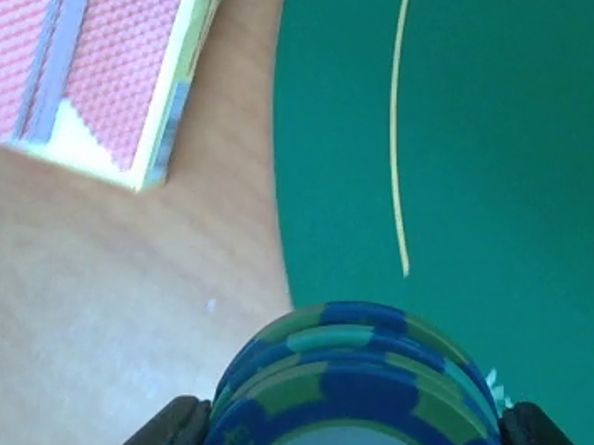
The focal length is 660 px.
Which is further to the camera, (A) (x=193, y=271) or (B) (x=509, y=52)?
(A) (x=193, y=271)

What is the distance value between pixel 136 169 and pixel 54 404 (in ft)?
0.284

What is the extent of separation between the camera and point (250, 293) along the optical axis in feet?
0.672

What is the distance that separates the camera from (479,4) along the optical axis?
18.5 cm

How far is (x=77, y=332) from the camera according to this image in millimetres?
214

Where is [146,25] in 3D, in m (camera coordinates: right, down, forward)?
(-0.041, -0.053, 0.180)

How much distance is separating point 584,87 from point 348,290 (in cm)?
9.1

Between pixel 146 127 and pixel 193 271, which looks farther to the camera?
pixel 193 271

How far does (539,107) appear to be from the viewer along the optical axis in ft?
0.605

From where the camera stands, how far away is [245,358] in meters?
0.088

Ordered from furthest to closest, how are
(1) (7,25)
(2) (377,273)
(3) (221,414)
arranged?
(2) (377,273)
(1) (7,25)
(3) (221,414)

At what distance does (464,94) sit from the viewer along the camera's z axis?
187 millimetres

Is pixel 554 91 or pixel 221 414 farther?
pixel 554 91

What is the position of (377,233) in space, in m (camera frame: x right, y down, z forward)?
(0.024, 0.003, 0.195)

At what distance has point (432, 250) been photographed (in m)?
0.193

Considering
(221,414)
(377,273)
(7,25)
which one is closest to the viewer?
(221,414)

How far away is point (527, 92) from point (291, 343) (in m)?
0.134

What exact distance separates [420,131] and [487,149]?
20 mm

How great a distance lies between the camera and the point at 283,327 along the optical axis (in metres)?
0.087

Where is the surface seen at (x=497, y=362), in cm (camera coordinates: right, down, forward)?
(6.0, 4.2, 19.2)

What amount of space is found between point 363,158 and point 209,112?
0.049m

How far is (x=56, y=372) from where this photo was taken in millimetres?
217

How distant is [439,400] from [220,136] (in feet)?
0.468
